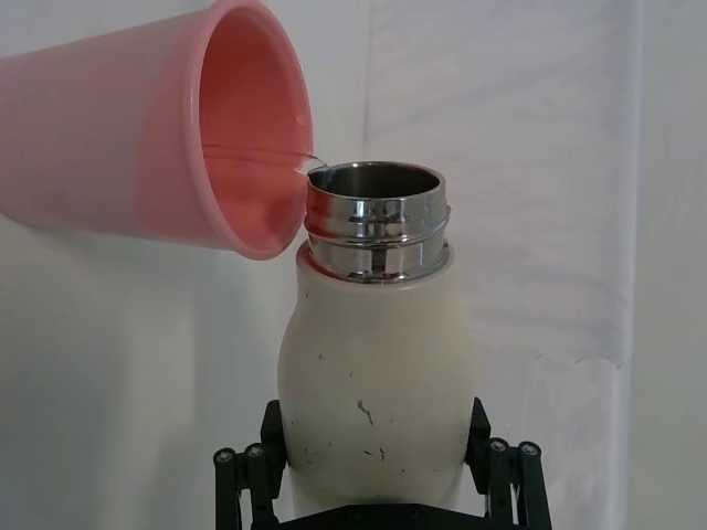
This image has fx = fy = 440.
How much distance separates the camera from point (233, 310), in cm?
24.7 centimeters

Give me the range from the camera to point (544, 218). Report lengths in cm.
45.9 centimeters

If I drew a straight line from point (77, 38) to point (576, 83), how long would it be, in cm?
46.6 centimeters

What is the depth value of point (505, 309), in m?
0.465 meters

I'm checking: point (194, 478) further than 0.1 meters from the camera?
yes

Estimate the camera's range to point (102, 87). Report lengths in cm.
9.9 centimeters

